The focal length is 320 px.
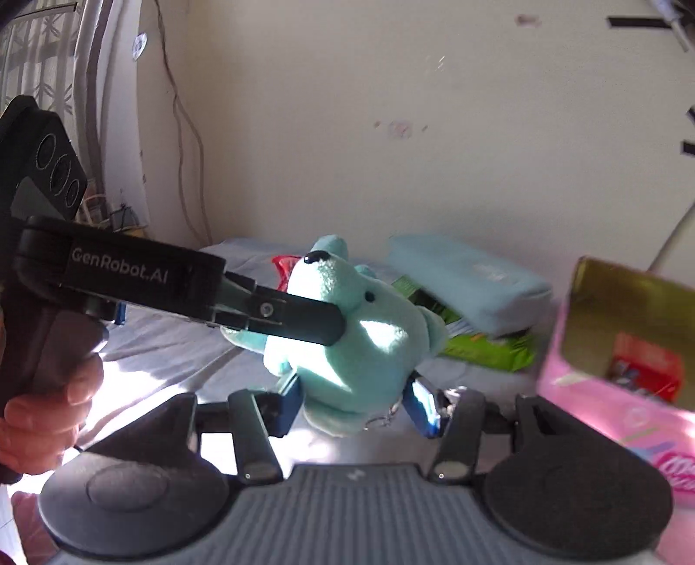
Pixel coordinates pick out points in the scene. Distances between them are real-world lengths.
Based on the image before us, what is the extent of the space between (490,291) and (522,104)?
26.1 cm

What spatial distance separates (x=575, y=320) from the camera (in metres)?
0.335

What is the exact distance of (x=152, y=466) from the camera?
50 mm

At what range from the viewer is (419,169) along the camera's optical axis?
436 mm

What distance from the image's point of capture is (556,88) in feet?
0.924

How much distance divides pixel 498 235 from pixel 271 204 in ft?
1.404

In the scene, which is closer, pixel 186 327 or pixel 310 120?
pixel 186 327

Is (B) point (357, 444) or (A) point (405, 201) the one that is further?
(A) point (405, 201)

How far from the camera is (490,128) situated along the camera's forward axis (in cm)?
35.6

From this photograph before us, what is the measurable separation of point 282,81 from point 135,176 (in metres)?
0.432

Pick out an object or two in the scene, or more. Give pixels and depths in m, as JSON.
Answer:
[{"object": "pale blue fabric pouch", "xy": [469, 278], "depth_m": 0.305}]

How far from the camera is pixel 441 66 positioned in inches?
13.60

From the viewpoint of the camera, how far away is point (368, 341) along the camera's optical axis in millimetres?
136

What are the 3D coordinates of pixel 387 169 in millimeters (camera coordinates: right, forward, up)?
(48, 461, 198)

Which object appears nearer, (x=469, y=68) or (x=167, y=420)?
(x=167, y=420)

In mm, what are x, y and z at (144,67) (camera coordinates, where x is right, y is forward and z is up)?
(-484, 473, 536)

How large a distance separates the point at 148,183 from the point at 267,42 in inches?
16.44

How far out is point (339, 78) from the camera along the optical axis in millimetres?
424
